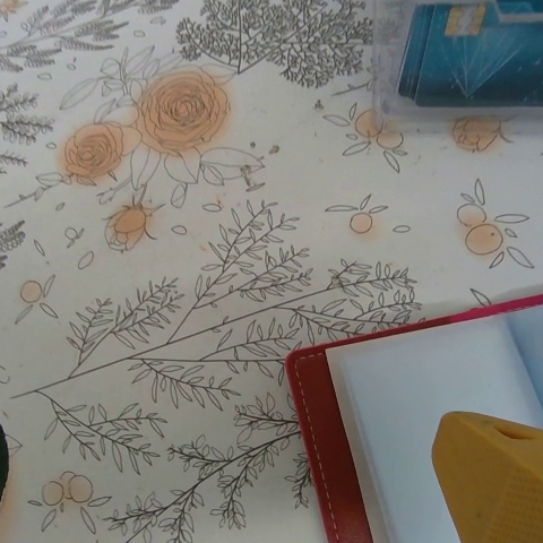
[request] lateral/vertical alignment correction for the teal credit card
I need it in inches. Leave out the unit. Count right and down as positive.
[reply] 3.4, -2.9
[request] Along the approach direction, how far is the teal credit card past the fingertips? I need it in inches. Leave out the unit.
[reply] 4.0
